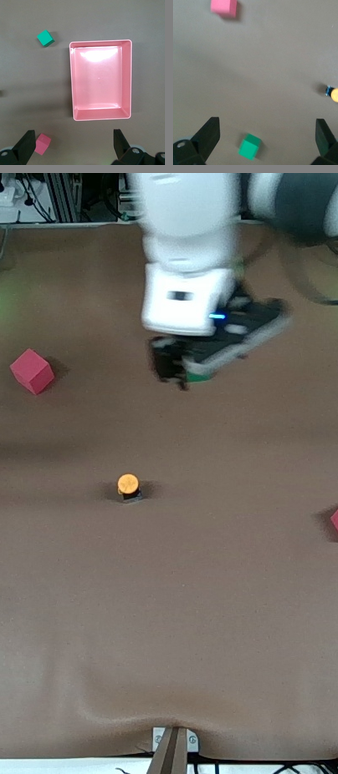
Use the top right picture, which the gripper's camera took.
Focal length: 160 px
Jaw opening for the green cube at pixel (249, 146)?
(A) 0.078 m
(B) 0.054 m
(B) 0.054 m
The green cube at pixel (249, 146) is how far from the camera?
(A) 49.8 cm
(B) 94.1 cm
(A) 49.8 cm
